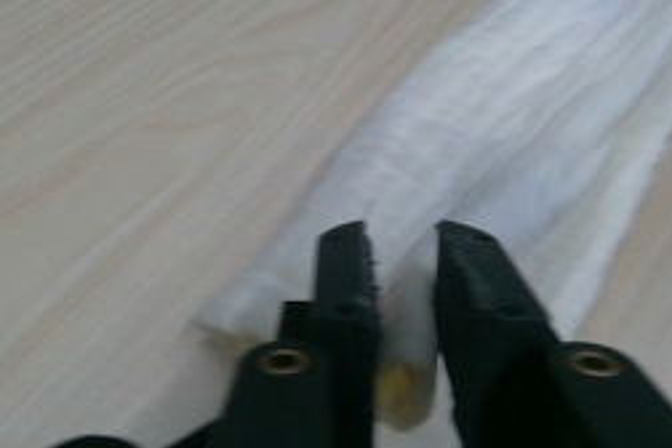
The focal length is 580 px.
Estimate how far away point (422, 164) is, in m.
0.18
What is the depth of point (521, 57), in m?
0.20
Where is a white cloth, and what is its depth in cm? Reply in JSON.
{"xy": [510, 145], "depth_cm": 18.9}
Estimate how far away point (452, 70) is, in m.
0.20
